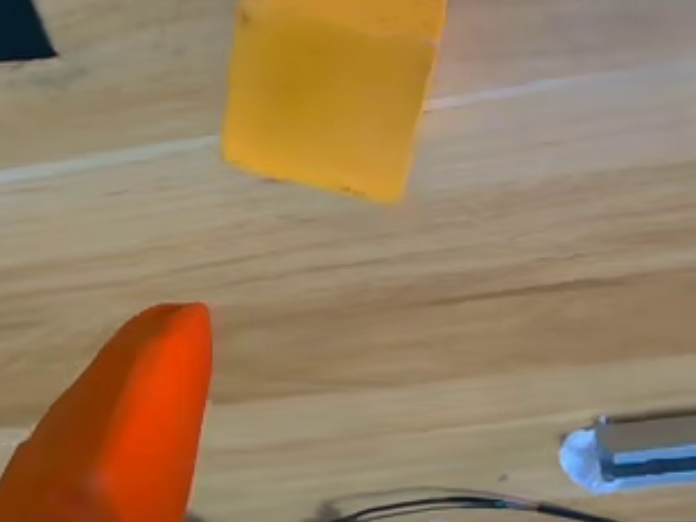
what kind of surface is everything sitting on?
Light wood-grain surface
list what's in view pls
A yellow-orange block, an orange gripper finger, a silver metallic bar, some dark wires and a dark patch in the corner.
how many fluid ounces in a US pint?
16 fluid ounces
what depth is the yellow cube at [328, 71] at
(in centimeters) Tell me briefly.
The distance between the lens and the yellow cube at [328, 71] is 17.9 cm.
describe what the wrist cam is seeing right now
The camera is looking at a light wood-grain surface with a yellow-orange block near the top and a bright orange finger, likely the gripper's, coming in from the lower left. A metallic bar-like piece sits at the lower right, with thin dark wires along the bottom edge. A dark patch is partly visible in the top left corner.
